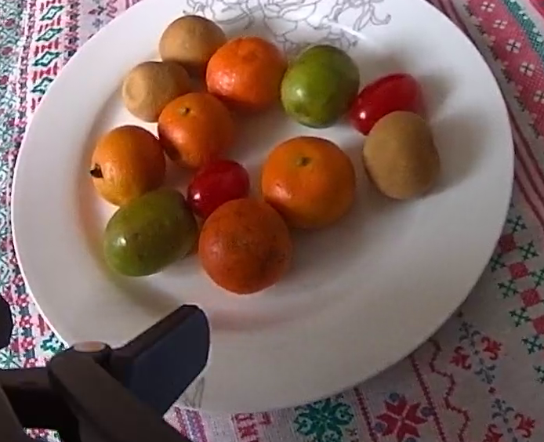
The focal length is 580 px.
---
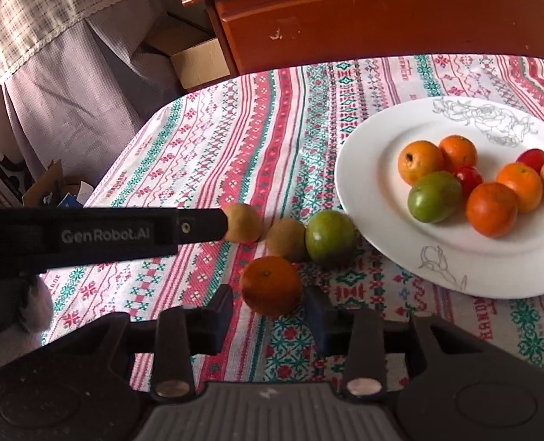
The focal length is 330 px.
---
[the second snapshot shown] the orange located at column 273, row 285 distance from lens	137 mm
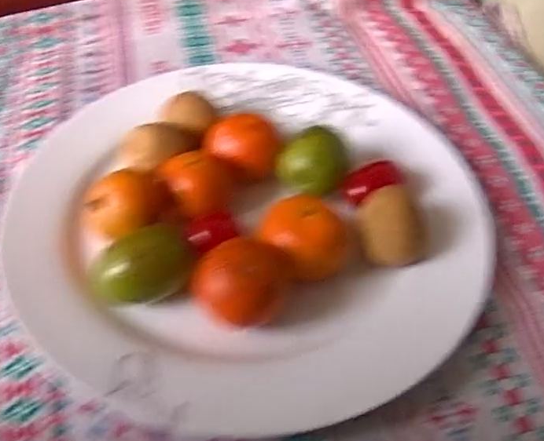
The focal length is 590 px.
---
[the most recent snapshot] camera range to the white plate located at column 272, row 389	186 mm
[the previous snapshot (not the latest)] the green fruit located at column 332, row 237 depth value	173 mm
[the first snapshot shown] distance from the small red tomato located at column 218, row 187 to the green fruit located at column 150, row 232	30 mm
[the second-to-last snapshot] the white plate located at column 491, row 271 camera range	140 mm
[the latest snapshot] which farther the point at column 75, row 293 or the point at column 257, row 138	The point at column 257, row 138
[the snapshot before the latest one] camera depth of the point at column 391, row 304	157 mm
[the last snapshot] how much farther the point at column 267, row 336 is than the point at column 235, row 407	27 mm
